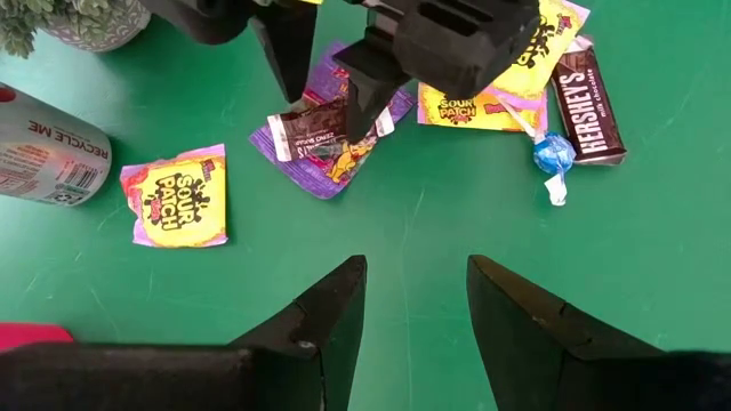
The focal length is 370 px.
Q1. If this shot were displayed mirrored, like a selfie preview, is the purple packet near (323, 171) on the left or right of the yellow packet near (174, 188)?
A1. left

Q2. Which way would a fan aimed from the yellow packet near (174, 188) at the purple packet near (323, 171) push the air, left or right as seen by the camera?
A2. right

Q3. If you had to point to where the brown bar near (587, 114) is, would you point left or right of centre?
A3. right

